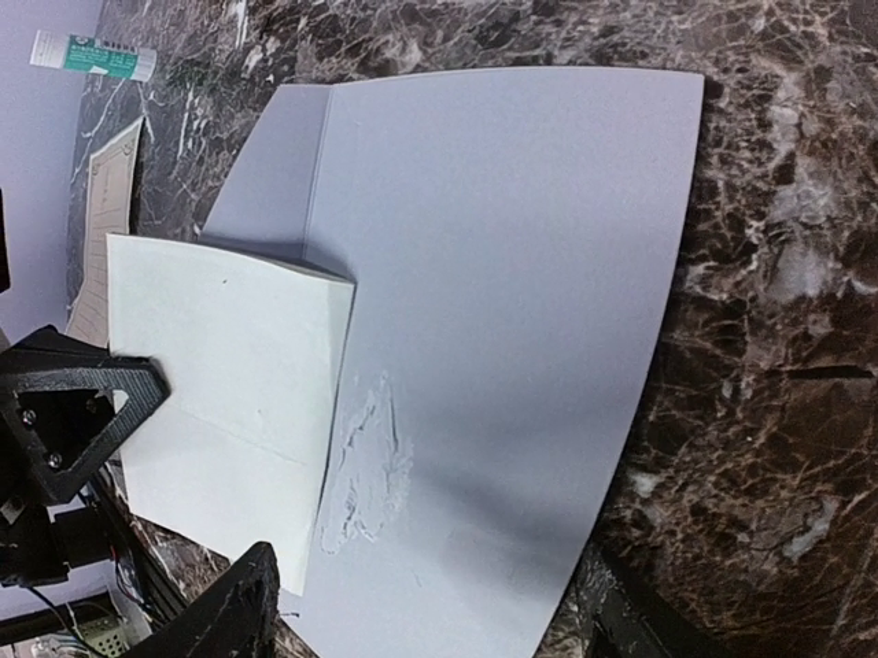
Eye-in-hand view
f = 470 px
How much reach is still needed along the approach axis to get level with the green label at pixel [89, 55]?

20.3 centimetres

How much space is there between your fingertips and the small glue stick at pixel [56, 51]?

33.7 centimetres

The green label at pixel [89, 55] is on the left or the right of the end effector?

left

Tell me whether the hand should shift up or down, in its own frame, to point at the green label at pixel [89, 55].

up

